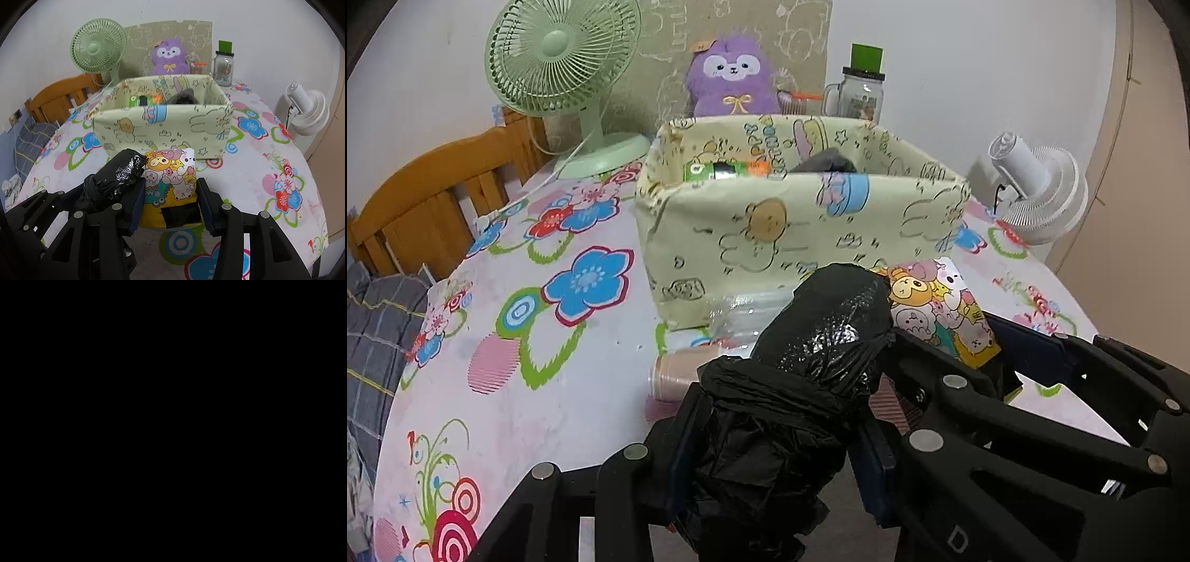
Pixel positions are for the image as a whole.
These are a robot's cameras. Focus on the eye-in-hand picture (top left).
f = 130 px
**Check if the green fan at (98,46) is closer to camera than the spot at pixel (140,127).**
No

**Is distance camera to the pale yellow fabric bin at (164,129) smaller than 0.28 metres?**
Yes

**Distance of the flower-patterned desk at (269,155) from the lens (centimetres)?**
It's roughly 20.5 centimetres from the lens.

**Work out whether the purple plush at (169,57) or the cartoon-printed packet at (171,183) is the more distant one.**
Farther: the purple plush

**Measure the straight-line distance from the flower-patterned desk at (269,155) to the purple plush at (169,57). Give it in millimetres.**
453 millimetres or so.

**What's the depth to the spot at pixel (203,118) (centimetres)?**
About 14.9 centimetres.

